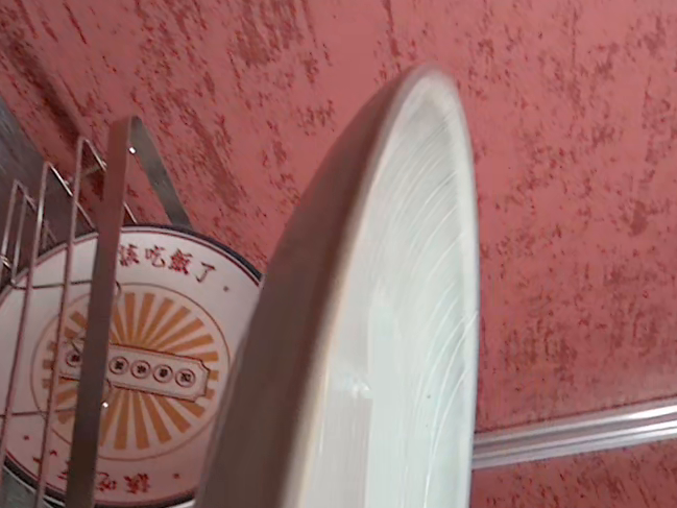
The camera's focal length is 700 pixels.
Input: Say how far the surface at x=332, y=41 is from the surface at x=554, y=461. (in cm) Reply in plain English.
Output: It's about 65.3 cm.
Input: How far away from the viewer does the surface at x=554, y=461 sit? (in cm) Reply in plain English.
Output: The camera is 96.9 cm from the surface at x=554, y=461.
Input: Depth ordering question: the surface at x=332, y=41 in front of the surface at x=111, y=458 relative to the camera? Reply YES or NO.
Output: NO
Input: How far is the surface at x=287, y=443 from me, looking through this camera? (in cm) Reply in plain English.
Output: The camera is 7.5 cm from the surface at x=287, y=443.
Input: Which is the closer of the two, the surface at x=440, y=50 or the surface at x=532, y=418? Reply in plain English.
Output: That would be the surface at x=440, y=50.
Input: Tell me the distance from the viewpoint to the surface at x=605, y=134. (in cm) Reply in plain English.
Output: The camera is 62.7 cm from the surface at x=605, y=134.
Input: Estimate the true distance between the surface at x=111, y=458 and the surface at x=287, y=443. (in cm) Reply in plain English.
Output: I get 29.8 cm.
